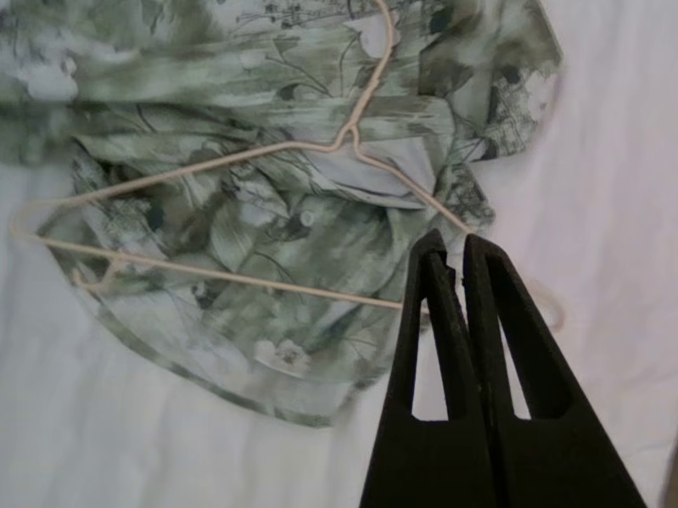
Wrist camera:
- point 19,364 distance from lens: 41.8 cm.
- which farther point 644,350 or point 197,123: Point 644,350.
- true distance point 635,108 to point 644,350: 21.0 cm.
- range point 197,123 to point 411,221: 16.0 cm.
- depth at point 330,374: 40.0 cm.
- point 411,221 depth from viewpoint: 40.2 cm.
- distance from camera to point 635,108: 43.9 cm.
- point 18,131 distance from viewpoint: 40.6 cm.
